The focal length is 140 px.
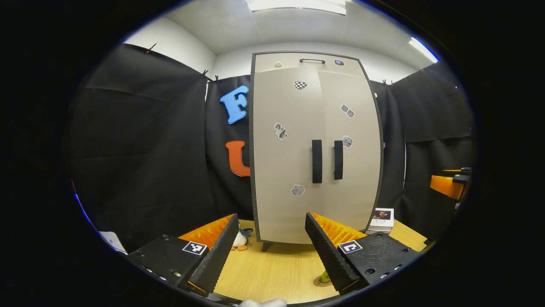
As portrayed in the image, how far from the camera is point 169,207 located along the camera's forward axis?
25.69 inches

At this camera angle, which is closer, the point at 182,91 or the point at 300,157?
the point at 300,157

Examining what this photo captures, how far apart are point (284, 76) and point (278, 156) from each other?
1.116ft

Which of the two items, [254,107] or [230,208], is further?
[230,208]

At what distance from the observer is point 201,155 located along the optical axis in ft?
3.25

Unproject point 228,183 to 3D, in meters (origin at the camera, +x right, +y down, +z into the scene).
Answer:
(-0.361, 0.270, 1.086)

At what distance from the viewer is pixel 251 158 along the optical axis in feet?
1.55

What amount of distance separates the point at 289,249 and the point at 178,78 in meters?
1.41

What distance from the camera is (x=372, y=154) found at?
412 millimetres

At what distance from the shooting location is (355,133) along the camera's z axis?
1.358 ft

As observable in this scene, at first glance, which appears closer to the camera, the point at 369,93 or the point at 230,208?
the point at 369,93

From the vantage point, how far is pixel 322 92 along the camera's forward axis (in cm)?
41.4

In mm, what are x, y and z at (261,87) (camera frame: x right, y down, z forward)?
(-38, -289, 453)

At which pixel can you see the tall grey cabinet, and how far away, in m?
[315,140], 0.415 m

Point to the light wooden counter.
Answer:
(276, 268)

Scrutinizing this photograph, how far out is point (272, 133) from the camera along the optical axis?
0.45 m

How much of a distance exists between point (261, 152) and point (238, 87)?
3.015 feet

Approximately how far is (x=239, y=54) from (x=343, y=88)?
1957 millimetres

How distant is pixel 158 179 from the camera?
1.998ft
